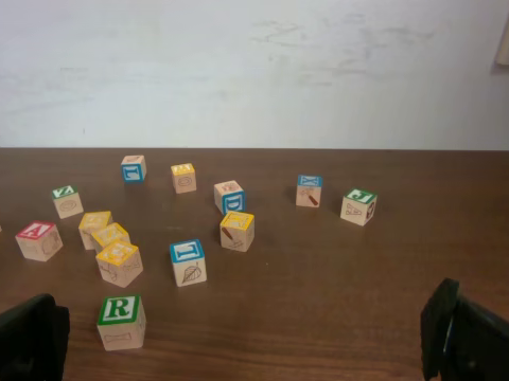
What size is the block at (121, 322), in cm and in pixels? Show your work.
Actual span ≈ 4.1 cm
Edge pixels: (119, 296), (124, 348)
Apparent span = √((124 − 119)² + (348 − 296)²) = 52 px
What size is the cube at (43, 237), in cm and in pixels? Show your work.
Actual span ≈ 4.7 cm
Edge pixels: (23, 255), (56, 227)
Apparent span = √((56 − 23)² + (255 − 227)²) = 43 px
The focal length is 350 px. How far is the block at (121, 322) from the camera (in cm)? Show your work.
Distance from the camera = focal length × actual span / apparent span = 350 × 4.1 / 52 = 27.6 cm
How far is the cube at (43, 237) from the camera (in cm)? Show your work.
Distance from the camera = focal length × actual span / apparent span = 350 × 4.7 / 43 = 38.3 cm
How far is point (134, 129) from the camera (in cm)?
64.5
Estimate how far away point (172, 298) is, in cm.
32.4
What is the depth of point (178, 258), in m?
0.328
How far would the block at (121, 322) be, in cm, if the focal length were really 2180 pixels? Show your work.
Distance from the camera = focal length × actual span / apparent span = 2180 × 4.1 / 52 = 171.9 cm
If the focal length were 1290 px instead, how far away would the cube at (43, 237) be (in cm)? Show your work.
Distance from the camera = focal length × actual span / apparent span = 1290 × 4.7 / 43 = 141.0 cm
